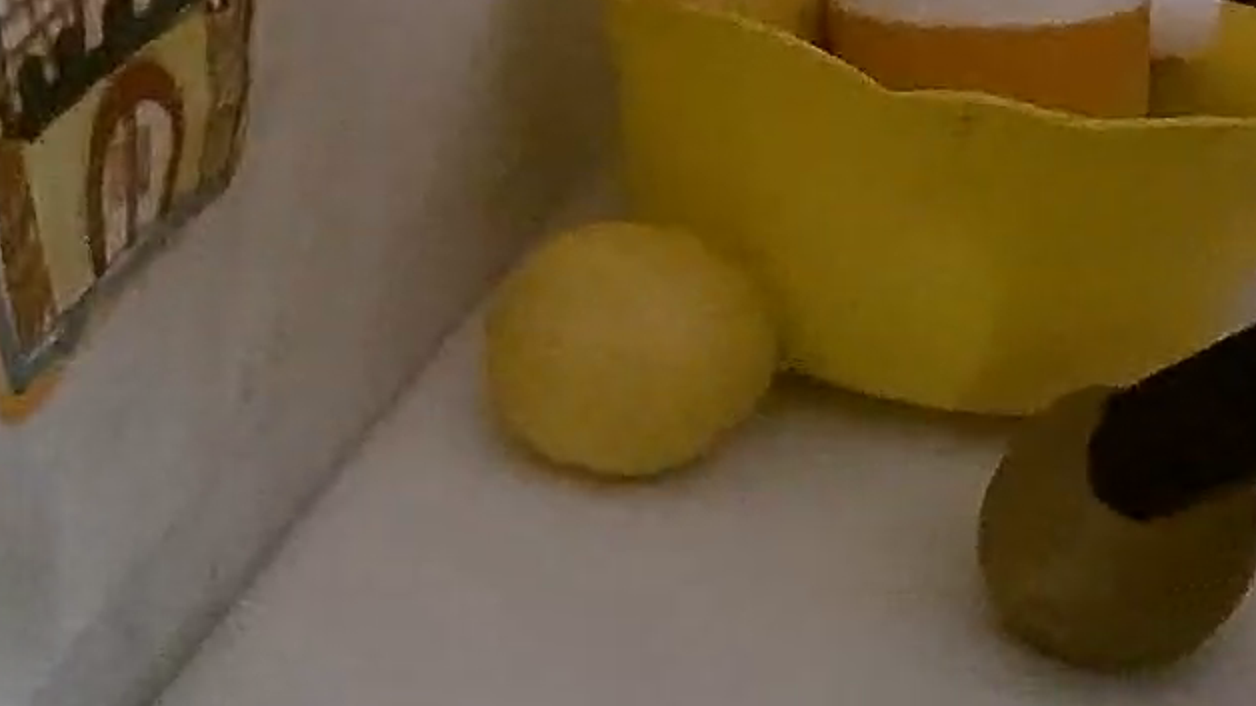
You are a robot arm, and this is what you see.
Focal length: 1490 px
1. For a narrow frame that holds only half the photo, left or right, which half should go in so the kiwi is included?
right
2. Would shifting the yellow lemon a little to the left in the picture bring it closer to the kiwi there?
no
